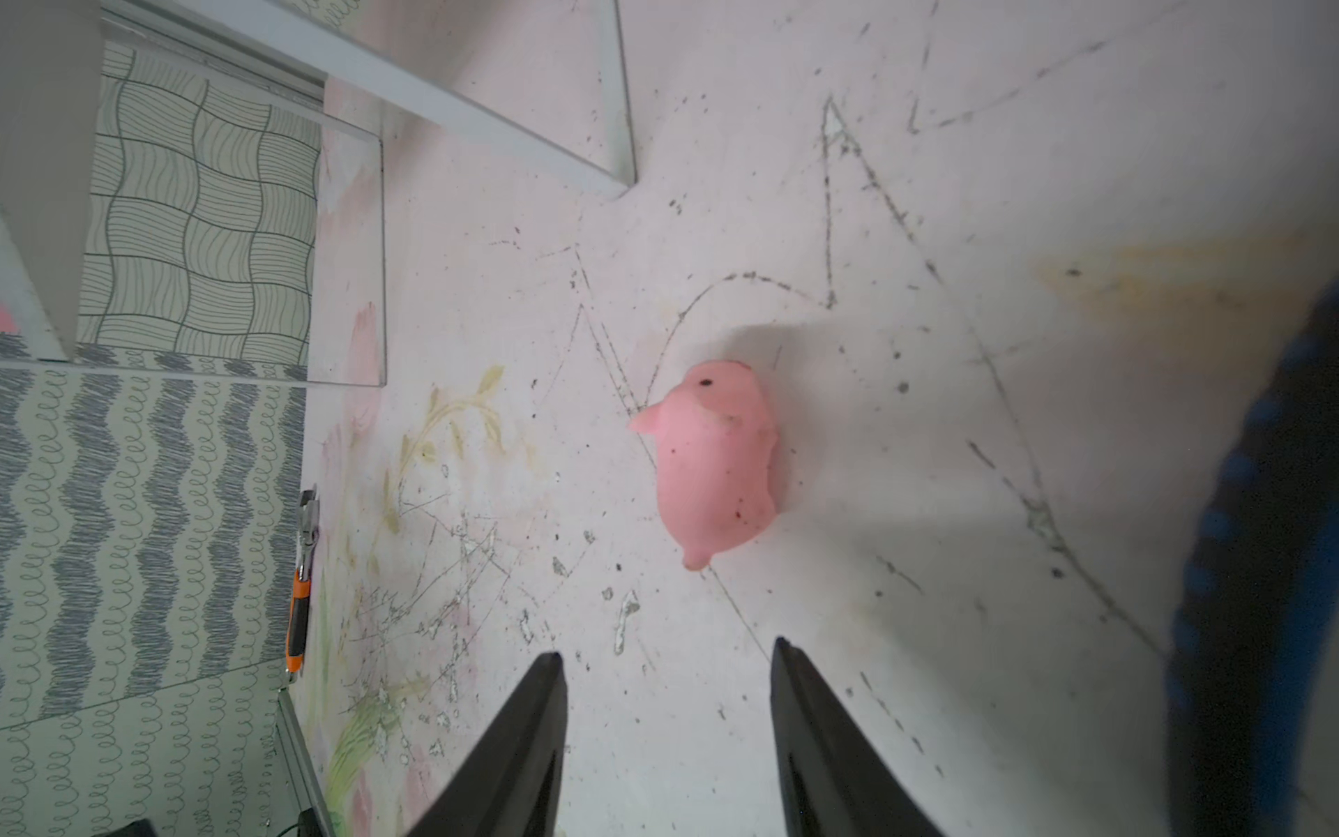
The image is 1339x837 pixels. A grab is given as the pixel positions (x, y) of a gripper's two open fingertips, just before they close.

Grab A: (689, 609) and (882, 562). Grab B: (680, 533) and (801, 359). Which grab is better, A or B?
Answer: B

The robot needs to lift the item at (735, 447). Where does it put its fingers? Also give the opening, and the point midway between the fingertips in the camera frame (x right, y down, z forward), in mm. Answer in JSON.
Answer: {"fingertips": [[642, 504], [852, 367]], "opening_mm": 76, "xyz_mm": [18, 10, 129]}

